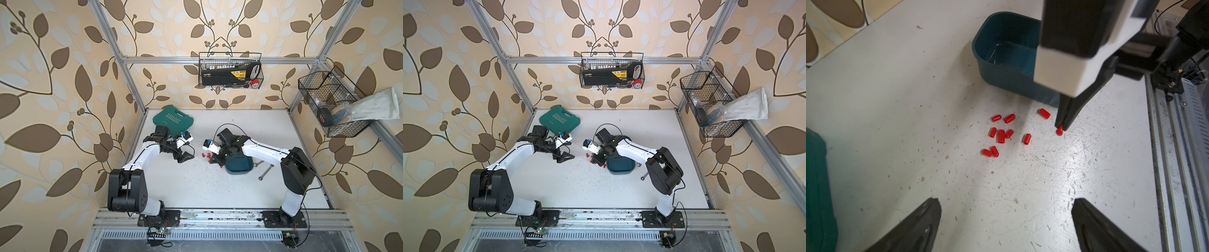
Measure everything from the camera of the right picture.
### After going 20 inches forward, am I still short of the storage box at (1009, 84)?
No.

